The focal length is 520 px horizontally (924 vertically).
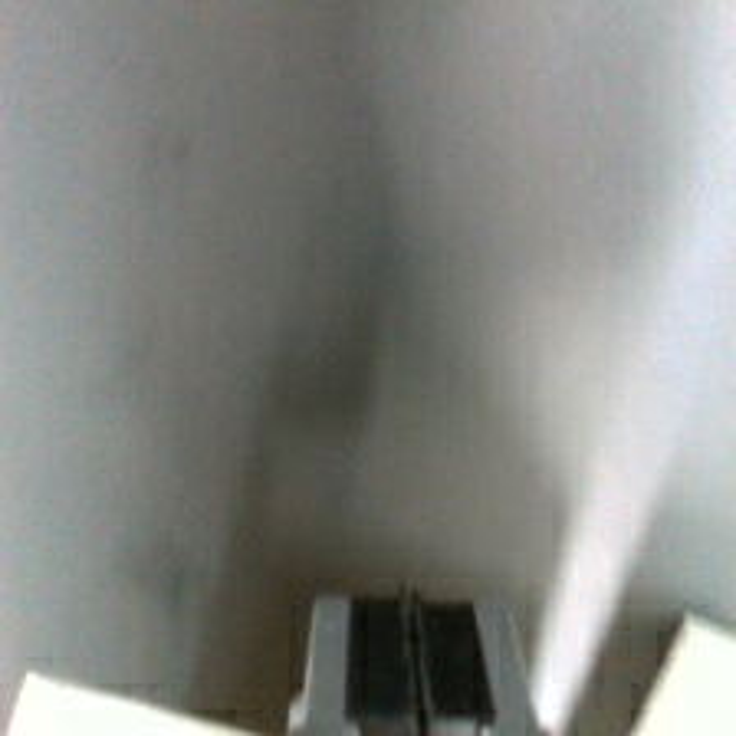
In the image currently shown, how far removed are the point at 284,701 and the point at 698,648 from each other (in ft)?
0.345

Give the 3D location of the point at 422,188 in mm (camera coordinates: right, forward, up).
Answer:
(9, 97, 18)

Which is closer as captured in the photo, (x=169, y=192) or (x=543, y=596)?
(x=169, y=192)

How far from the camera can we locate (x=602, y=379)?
0.109m

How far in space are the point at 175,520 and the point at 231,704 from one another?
0.112 feet

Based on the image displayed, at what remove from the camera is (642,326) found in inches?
4.18

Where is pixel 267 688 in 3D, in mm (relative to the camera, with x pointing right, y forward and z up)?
(-27, 132, -47)

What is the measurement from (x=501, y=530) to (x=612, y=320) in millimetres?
36

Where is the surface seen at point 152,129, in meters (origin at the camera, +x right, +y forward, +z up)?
(-0.039, 0.093, 0.023)

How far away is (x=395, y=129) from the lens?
0.094 m

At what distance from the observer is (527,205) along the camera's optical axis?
0.098m

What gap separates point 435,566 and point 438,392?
1.06 inches

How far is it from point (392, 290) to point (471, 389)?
0.070 feet

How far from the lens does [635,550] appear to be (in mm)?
122

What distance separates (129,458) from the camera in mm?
112

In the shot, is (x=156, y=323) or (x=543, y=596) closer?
(x=156, y=323)

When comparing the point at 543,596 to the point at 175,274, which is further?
the point at 543,596

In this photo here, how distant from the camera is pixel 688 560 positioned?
0.123m

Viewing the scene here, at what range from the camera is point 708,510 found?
0.119 m

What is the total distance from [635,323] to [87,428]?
11.4 centimetres

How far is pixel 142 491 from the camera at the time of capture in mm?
115
